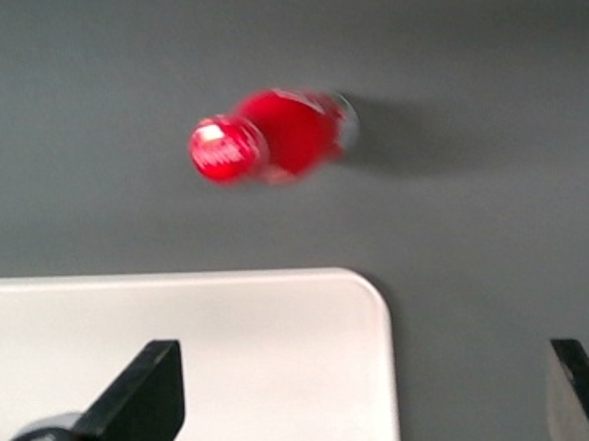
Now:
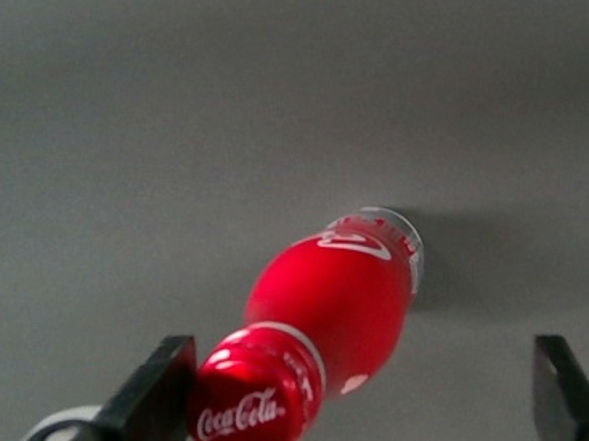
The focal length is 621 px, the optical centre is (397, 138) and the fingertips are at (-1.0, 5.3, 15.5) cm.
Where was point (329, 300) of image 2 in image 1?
[273, 118]
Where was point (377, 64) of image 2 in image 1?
out of view
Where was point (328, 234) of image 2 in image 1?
[284, 91]
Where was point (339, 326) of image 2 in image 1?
[280, 136]
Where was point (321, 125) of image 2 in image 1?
[295, 26]
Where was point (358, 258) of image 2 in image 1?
[301, 107]
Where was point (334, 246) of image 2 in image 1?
[287, 97]
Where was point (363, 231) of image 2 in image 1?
[309, 95]
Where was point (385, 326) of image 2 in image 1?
[309, 147]
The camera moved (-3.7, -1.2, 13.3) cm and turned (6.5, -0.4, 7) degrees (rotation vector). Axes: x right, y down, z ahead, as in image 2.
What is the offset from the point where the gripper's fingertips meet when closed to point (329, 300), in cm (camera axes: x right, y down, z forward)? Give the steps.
Match in image 1: (273, 118)
Lens distortion: small
Corrected for the turn = (273, 118) rotated by (-6.5, 0.4, -7) degrees = (280, 203)
Disparity in y = 203 - 300 = -97 px
Pixels from centre = 203 - 138 = 65 px
Depth = (focal length × move down - pixels from centre × move ahead) / disparity = (621 × (-1.2) - 65 × 13.3) / (-97) = (-745.2 - 864.5) / (-97) = -1609.7 / (-97) = 16.6 cm
Right of the camera = (x - centre x) × depth / focal length = (329 - 397) × 16.6 / 621 = -1.8 cm
Down from the camera = (y - centre y) × depth / focal length = (300 - 138) × 16.6 / 621 = 4.3 cm
Offset = (right, down, depth) - fingertips = (-1.8, 4.3, 16.6) - (-1.0, 5.3, 15.5) = (-0.8, -1.0, 1.1) cm
Between the fingers? maybe
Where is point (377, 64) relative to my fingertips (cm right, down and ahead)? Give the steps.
Match in image 1: out of view, so can't triangulate
Depth ≈ 31.6 cm
Right of the camera = (x - centre x) × depth / focal length = (377 - 397) × 31.6 / 621 = -1.0 cm
Down from the camera = (y - centre y) × depth / focal length = (64 - 138) × 31.6 / 621 = -3.8 cm
Offset = (right, down, depth) - fingertips = (-1.0, -3.8, 31.6) - (-1.0, 5.3, 15.5) = (0.0, -9.1, 16.1) cm
Between the fingers? no
